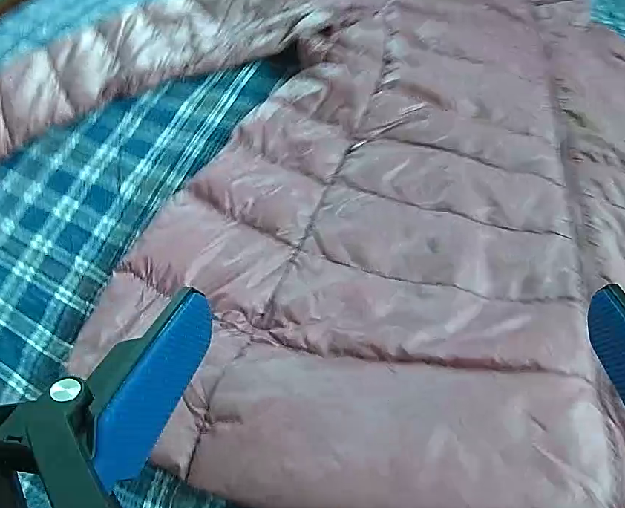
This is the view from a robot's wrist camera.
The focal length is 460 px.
please estimate depth for pixel 123,298
In metres, please.

Approximately 0.23 m

camera to pixel 275,212 longer than camera to pixel 27,153? (yes/no)

No

Distance to pixel 301,39 exceeds distance to pixel 410,238 by how much (metres)?

Approximately 0.09 m

Is the separation between pixel 545,12 and the camera under 0.3 m? (yes/no)

No

